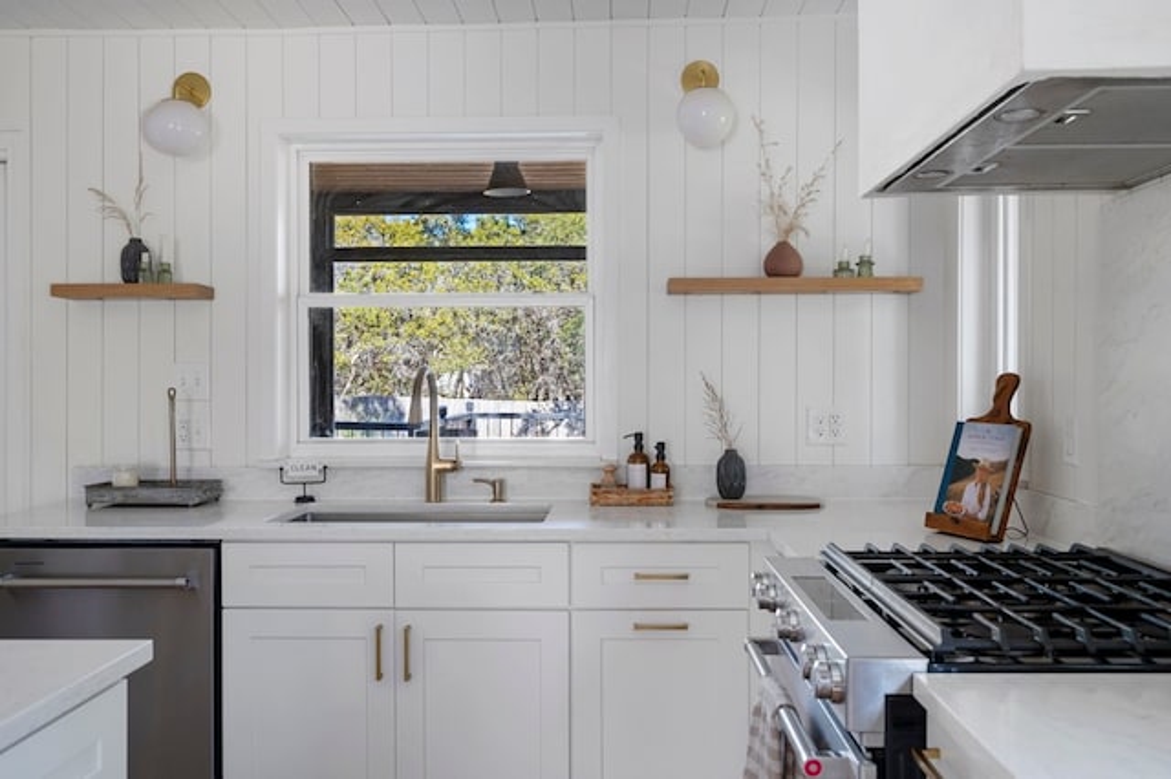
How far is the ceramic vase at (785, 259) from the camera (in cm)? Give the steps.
Edge pixels: (762, 263), (803, 263)
Physical span: about 12.5 cm
Apparent span = 803 - 762 = 41 px
Focal length: about 880 px
Distance = focal length * physical span / apparent span = 880 * 12.5 / 41 = 268.3 cm
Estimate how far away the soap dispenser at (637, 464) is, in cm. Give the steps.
Edge pixels: (640, 431), (636, 490)
Physical span: about 18.6 cm
Apparent span = sqrt((640 - 636)^2 + (490 - 431)^2) = 59 px
Distance = focal length * physical span / apparent span = 880 * 18.6 / 59 = 277.4 cm
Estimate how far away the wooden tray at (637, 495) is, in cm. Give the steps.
Edge pixels: (588, 495), (674, 495)
Physical span: about 26.2 cm
Apparent span = 674 - 588 = 86 px
Distance = focal length * physical span / apparent span = 880 * 26.2 / 86 = 268.1 cm
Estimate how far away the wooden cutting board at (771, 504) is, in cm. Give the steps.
Edge pixels: (706, 504), (822, 504)
Physical span: about 34.7 cm
Apparent span = 822 - 706 = 116 px
Distance = focal length * physical span / apparent span = 880 * 34.7 / 116 = 263.2 cm
